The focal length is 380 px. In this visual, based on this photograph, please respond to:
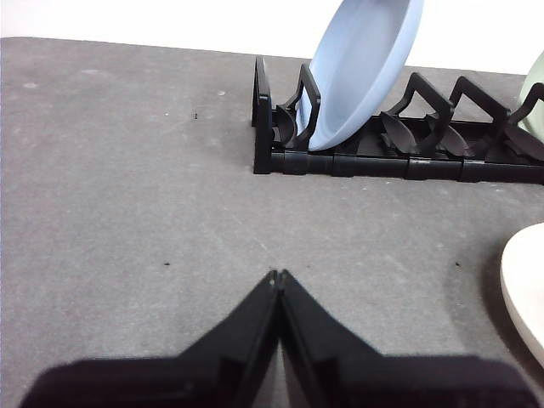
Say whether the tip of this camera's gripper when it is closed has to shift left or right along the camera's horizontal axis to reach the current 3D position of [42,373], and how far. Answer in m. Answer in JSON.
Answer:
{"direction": "left", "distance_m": 0.125}

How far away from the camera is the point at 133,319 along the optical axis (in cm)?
23.4

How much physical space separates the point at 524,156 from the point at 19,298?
0.497 m

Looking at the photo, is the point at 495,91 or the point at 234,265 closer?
the point at 234,265

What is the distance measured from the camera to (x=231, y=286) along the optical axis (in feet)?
0.861

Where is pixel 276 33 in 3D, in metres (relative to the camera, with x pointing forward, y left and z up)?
(0.678, 0.003, 0.300)

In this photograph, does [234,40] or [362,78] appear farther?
[234,40]

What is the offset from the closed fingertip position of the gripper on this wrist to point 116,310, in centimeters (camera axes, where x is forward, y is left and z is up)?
(11.5, 10.0, -3.5)

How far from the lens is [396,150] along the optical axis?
1.380 feet

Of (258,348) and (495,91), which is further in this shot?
(495,91)

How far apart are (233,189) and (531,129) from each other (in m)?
0.389

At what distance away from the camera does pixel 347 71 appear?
1.382ft

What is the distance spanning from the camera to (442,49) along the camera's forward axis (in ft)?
2.409

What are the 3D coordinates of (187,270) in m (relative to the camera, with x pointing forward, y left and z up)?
(0.270, 0.063, -0.046)

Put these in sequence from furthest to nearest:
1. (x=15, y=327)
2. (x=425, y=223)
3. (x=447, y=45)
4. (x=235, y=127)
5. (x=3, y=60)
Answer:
(x=447, y=45) > (x=3, y=60) > (x=235, y=127) > (x=425, y=223) > (x=15, y=327)

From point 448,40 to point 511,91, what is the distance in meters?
0.149

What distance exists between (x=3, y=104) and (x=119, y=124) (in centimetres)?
13.9

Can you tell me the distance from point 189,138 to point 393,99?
33.3 cm

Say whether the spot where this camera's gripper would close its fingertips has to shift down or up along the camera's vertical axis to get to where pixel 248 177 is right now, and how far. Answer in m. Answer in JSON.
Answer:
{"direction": "up", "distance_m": 0.056}

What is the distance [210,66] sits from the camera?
0.615m

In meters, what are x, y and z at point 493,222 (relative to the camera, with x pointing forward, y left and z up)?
(0.355, -0.197, -0.016)

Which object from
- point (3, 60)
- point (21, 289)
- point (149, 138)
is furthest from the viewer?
point (3, 60)

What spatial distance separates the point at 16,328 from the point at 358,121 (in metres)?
0.281

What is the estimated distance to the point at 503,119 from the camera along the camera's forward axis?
1.232ft

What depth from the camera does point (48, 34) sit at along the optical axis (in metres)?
0.641

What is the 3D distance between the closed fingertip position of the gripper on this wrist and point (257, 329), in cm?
3.5

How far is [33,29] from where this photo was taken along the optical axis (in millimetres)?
632
